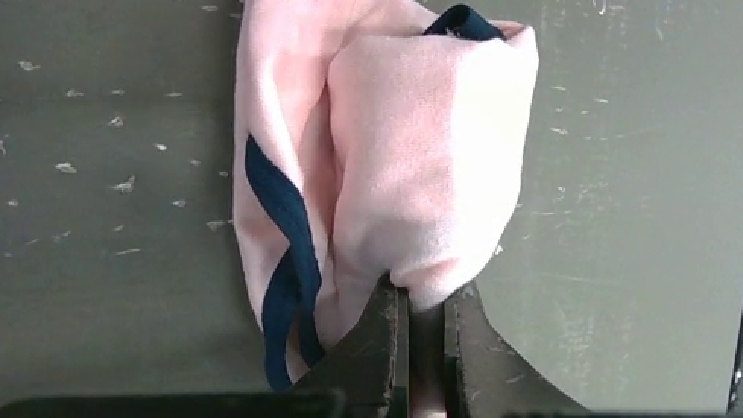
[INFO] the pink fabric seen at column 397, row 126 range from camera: 11.6 cm
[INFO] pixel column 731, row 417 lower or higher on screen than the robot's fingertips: lower
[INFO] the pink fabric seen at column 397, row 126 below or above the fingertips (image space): above
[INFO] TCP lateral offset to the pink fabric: 0.7 cm to the left
